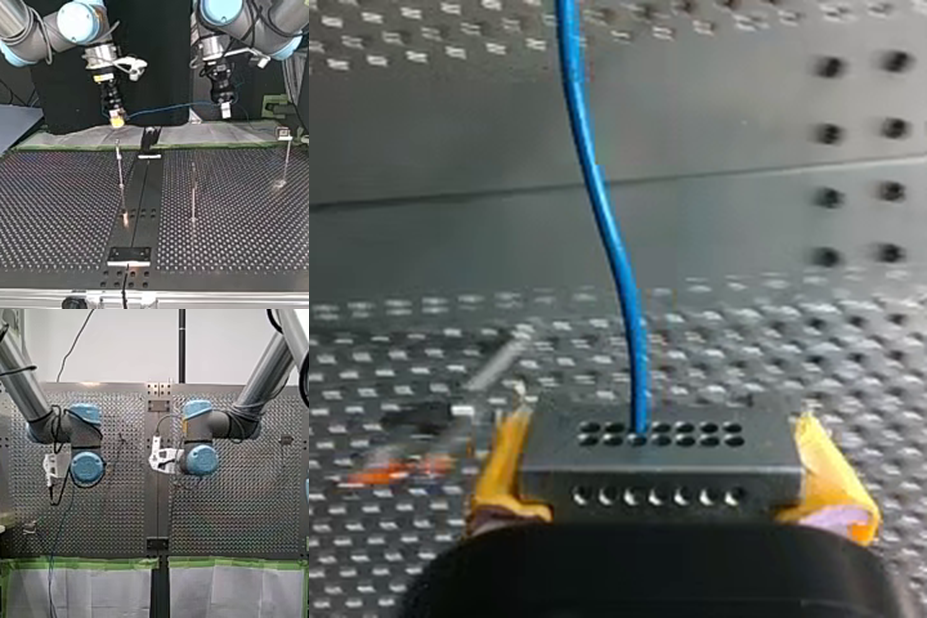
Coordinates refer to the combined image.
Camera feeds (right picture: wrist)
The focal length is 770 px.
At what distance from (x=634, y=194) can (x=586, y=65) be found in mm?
66

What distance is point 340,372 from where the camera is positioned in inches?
16.95

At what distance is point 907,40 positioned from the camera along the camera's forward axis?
361 millimetres

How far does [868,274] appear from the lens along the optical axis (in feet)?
1.268

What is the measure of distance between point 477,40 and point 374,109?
6.3cm

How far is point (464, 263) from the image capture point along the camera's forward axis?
0.409 meters

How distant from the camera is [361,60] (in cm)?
39.3

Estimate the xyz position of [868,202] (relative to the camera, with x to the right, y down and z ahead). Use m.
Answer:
(0.123, -0.053, 0.378)

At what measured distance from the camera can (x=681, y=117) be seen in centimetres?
38.0

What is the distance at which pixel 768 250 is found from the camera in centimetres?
39.0

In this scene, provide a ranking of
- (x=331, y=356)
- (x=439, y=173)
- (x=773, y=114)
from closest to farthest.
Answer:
(x=773, y=114) < (x=439, y=173) < (x=331, y=356)

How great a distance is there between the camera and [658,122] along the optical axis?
1.254 ft

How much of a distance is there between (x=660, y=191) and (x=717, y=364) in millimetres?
95

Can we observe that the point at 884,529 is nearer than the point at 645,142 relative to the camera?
No

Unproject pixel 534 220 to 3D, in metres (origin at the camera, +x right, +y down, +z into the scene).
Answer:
(-0.043, -0.045, 0.400)

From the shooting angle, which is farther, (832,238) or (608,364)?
(608,364)

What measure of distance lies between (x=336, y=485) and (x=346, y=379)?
0.210 ft
